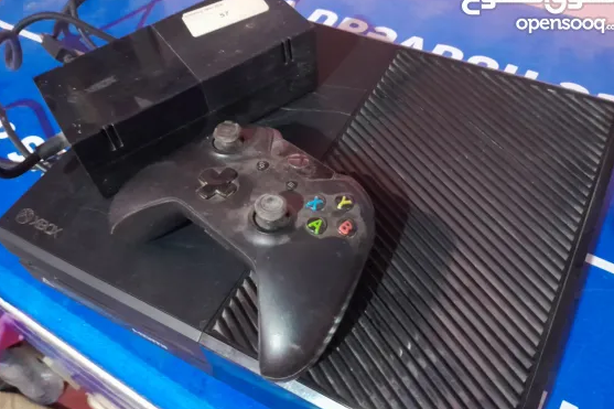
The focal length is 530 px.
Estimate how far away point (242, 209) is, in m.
0.261
